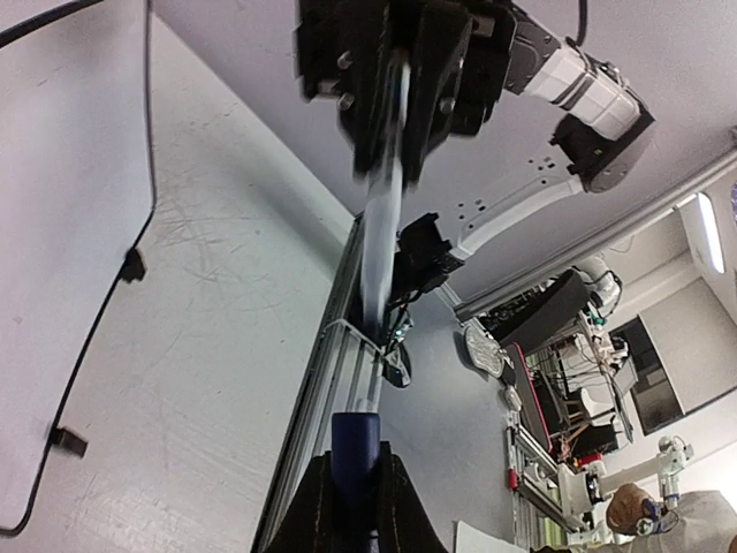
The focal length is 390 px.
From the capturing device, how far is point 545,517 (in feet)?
2.312

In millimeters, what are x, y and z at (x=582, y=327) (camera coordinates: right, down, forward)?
(1744, 455, 2700)

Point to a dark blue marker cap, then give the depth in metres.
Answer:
[355,438], 0.082 metres

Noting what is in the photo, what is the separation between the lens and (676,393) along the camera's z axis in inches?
147.22

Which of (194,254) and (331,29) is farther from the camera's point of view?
(194,254)

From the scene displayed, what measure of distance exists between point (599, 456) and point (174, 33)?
5.025 meters

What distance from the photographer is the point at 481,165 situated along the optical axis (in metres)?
0.651

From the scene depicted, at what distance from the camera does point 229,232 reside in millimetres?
440

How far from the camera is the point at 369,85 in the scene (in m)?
0.122

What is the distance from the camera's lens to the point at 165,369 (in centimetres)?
29.7

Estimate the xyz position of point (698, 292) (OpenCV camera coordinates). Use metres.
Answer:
(5.049, 0.336, 4.298)

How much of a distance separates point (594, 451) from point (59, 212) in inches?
190.60

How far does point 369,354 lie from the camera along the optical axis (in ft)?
1.682

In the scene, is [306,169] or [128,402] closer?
[128,402]

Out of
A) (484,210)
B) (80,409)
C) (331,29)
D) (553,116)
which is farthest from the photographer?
(553,116)

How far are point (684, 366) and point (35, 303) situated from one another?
19.608ft

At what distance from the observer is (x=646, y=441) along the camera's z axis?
3.656m

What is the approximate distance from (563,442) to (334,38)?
3854mm
